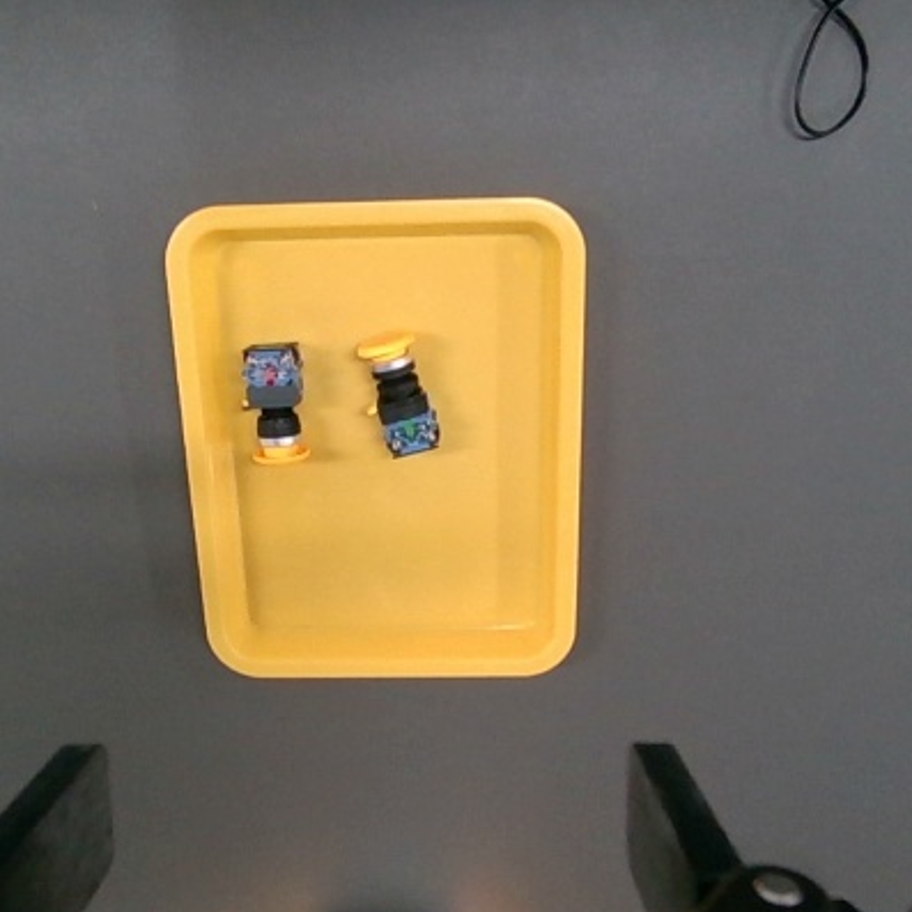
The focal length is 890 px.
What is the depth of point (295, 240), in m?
0.584
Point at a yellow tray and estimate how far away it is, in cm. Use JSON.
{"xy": [354, 561], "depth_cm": 65.3}
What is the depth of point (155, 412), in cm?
62.9
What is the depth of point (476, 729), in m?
0.692
